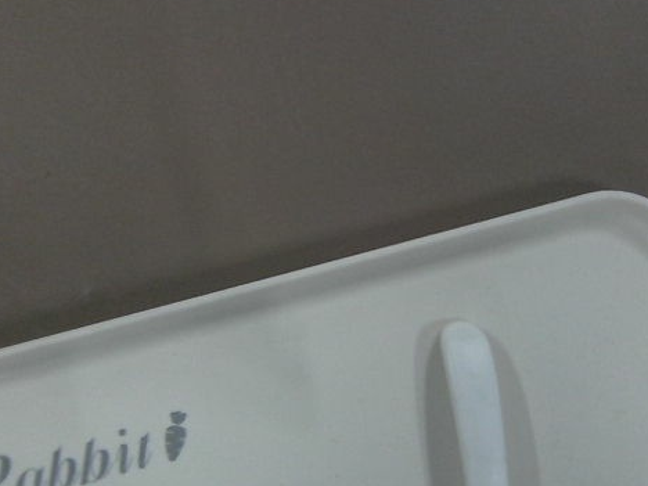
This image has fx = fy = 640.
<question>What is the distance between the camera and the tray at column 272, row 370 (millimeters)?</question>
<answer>232 mm</answer>
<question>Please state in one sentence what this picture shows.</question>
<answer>The picture shows part of a pale tray with printed lettering and a slender white object lying on it, set against a plain brownish-grey surface.</answer>
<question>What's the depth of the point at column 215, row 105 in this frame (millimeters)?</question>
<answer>237 mm</answer>
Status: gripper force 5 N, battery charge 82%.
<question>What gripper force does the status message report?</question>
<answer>The reported gripper force is 5 N.</answer>
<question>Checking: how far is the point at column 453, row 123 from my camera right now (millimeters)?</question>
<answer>238 mm</answer>
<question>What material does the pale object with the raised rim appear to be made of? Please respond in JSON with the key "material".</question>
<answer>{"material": "plastic"}</answer>
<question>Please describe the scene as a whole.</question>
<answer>A pale tray with a raised rim and a rounded corner occupies the lower part of the view, resting on a plain brownish-grey surface. Grey printed lettering and a small carrot design appear at the lower left of the view, and a slender white object with a rounded end lies towards the right. The lighting is rather dim, and both the tray and the white object extend beyond the frame.</answer>
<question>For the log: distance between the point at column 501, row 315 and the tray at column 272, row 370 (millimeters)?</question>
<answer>86 mm</answer>
